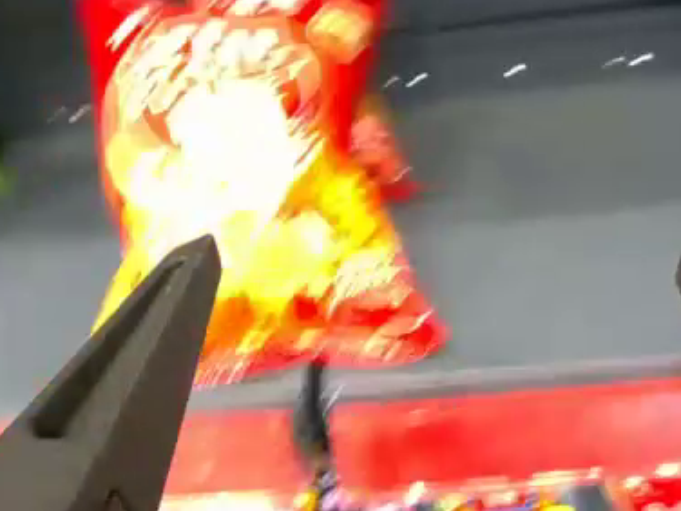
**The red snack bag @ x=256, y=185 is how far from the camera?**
0.23 m

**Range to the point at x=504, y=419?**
0.22 m

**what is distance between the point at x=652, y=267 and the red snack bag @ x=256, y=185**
0.18 m

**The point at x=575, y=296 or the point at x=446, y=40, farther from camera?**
the point at x=446, y=40

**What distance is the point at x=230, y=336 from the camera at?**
0.24 m

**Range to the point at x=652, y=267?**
0.26 m

